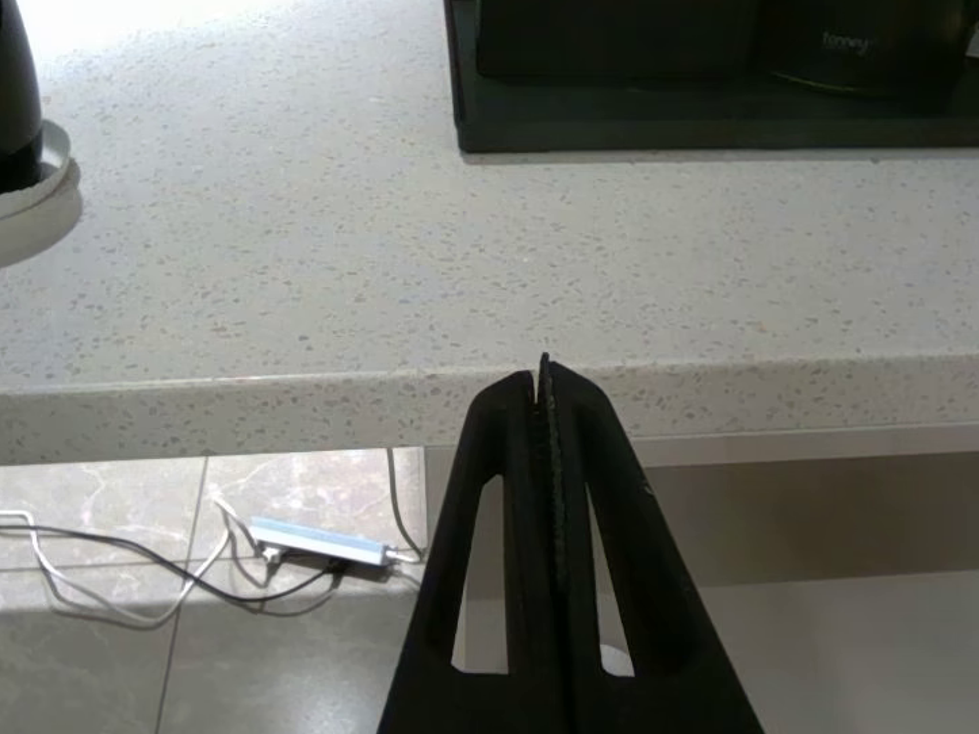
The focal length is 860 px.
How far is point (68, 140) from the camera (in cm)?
44.1
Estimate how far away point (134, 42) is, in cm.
57.4
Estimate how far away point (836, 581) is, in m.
0.672
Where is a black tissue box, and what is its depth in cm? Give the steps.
Location: (604, 10)
Endpoints: (480, 10), (757, 10)
Size in pixels = 757 - 480 = 277 px
Physical size ≈ 15.8 cm
Depth = focal length * physical size / size in pixels = 860 * 15.8 / 277 = 49.1 cm
